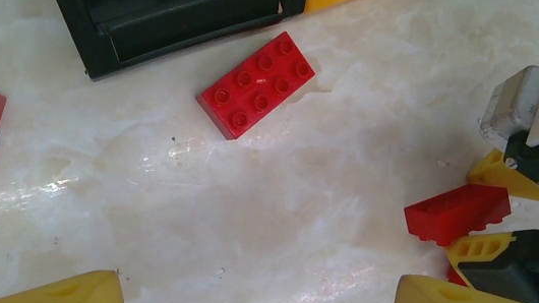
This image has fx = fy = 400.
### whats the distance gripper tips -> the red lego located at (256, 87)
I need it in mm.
149 mm in a straight line.

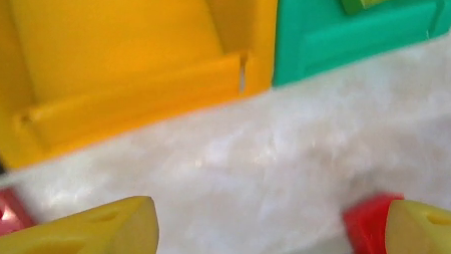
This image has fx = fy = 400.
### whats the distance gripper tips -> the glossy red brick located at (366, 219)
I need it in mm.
138 mm in a straight line.

